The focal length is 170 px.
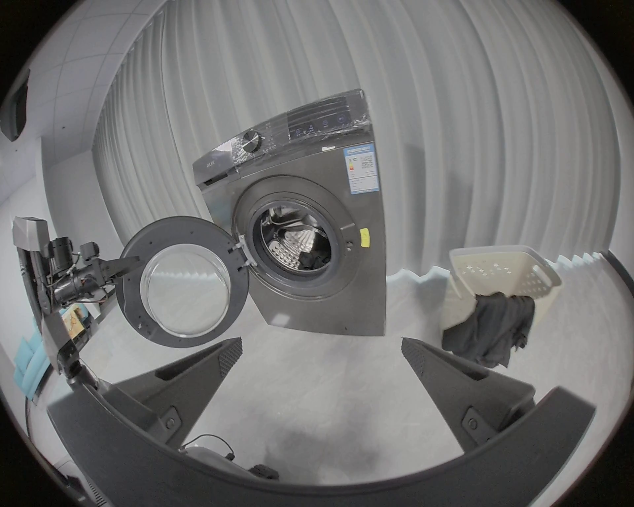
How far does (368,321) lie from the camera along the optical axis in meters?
0.626

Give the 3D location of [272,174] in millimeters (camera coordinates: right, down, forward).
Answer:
(-123, -213, 432)

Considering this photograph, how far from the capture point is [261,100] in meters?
0.716

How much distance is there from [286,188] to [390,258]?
708mm

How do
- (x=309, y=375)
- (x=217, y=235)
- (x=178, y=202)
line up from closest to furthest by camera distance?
(x=217, y=235), (x=309, y=375), (x=178, y=202)

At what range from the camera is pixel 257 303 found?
0.781m

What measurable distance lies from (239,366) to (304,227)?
0.745 m

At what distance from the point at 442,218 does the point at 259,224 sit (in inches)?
34.45

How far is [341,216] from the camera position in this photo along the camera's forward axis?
449 millimetres

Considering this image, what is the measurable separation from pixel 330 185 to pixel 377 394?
689 millimetres

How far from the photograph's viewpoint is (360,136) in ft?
1.077

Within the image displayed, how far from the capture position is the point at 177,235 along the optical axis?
16.76 inches

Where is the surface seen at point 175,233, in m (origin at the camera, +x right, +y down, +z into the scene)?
(-0.427, -0.060, 0.420)

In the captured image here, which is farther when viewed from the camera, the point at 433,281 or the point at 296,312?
the point at 433,281

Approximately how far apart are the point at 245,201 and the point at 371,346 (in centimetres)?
73.6

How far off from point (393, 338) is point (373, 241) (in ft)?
1.565

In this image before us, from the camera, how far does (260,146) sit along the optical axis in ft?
1.279

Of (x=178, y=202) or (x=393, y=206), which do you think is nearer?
(x=393, y=206)

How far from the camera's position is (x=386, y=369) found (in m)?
0.545

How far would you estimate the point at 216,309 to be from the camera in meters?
0.503

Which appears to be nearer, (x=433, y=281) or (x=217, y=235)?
(x=217, y=235)

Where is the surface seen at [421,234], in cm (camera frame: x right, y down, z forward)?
(53.3, -9.7, 79.2)

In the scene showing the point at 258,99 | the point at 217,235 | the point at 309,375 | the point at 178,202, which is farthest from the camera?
the point at 178,202
